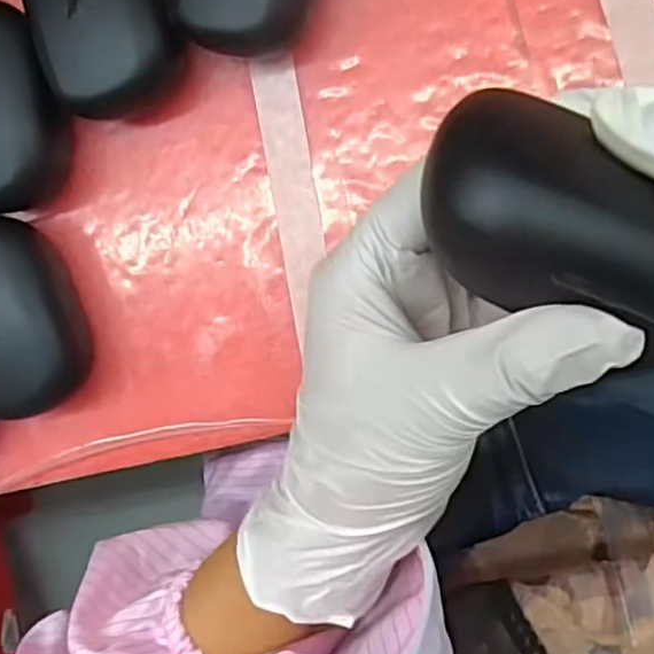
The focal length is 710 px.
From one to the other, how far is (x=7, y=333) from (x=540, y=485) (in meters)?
0.246

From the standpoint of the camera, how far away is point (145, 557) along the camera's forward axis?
0.296m

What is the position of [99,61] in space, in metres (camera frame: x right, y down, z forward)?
(-0.088, -0.104, 0.285)

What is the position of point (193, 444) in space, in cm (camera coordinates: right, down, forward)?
(-6.0, 5.3, 33.2)

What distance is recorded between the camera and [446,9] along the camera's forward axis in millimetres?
278

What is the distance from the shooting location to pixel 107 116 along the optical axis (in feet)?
1.025

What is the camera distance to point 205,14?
0.269 metres

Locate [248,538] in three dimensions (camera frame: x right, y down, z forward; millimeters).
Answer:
(-24, 67, 231)

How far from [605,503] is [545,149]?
0.583ft

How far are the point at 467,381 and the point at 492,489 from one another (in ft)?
0.597

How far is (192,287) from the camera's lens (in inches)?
12.67

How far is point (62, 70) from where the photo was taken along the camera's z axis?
287mm

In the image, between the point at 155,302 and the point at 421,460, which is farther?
the point at 155,302

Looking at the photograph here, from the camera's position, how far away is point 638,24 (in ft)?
0.848

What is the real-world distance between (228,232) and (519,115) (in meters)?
0.170

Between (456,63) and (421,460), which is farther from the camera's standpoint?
(456,63)

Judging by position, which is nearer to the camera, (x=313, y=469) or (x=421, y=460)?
(x=421, y=460)

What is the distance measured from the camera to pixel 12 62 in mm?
303

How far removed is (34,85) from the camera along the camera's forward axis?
0.305 meters

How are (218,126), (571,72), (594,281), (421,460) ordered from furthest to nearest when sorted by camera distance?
(218,126) → (571,72) → (421,460) → (594,281)

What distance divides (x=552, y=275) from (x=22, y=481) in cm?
29.6

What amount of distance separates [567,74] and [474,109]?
0.400 ft

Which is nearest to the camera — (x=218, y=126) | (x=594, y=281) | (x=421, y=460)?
(x=594, y=281)
